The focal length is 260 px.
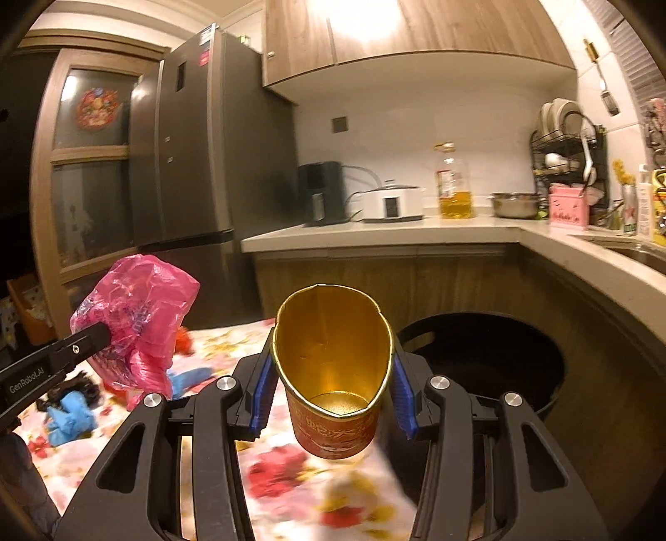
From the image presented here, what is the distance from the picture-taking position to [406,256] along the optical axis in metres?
0.784

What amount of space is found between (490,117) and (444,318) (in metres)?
1.257

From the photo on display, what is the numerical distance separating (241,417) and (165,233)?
1154 millimetres

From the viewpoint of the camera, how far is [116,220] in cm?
105.4

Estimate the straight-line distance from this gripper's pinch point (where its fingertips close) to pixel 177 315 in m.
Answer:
0.108

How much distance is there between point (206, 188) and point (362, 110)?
924 millimetres

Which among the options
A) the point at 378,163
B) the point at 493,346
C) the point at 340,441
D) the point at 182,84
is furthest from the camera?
the point at 378,163

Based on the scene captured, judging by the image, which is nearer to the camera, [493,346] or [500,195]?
[493,346]

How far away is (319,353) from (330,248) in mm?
737

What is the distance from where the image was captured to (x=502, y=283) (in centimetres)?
69.2

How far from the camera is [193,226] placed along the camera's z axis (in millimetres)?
880

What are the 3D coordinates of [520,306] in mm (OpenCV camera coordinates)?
(603, 109, 656)

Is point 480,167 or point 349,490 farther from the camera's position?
point 480,167

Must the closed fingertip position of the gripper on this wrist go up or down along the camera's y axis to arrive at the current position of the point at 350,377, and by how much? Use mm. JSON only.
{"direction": "down", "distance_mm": 23}

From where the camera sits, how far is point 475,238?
67.5 cm

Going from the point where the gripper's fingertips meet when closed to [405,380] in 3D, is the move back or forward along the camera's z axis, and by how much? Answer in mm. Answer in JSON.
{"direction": "back", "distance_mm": 45}

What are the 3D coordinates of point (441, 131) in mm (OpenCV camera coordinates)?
(564, -723, 1088)

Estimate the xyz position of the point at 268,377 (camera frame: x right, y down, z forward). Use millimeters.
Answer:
(-23, 38, 85)

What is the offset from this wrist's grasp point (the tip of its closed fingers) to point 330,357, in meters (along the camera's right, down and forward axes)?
(-0.002, 0.011, 0.010)

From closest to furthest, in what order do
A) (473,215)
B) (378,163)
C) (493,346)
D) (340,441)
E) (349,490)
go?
(340,441) < (349,490) < (493,346) < (473,215) < (378,163)

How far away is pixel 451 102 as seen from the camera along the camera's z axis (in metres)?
1.017

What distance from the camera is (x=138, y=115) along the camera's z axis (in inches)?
34.31

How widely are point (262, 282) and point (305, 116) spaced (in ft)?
3.274

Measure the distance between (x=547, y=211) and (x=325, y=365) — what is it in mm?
1280

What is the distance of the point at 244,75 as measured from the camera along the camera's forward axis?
0.858 m

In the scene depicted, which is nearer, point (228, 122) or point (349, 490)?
point (349, 490)

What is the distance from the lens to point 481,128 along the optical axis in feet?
3.301
